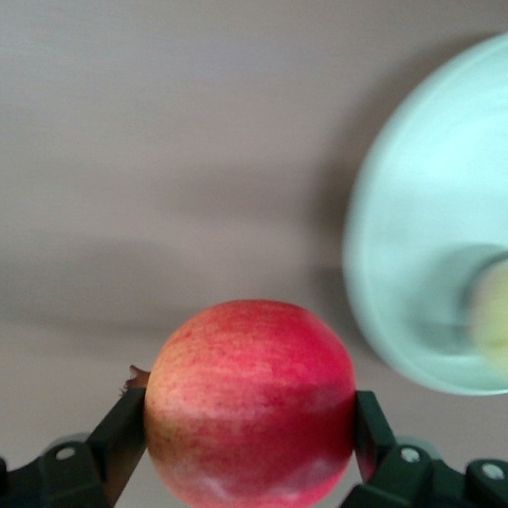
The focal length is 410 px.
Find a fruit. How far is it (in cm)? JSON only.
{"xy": [249, 402], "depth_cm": 12.4}
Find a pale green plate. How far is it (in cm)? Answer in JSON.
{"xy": [493, 161], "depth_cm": 25.6}
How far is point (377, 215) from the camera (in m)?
0.24
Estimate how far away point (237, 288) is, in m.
0.26
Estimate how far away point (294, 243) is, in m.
0.25
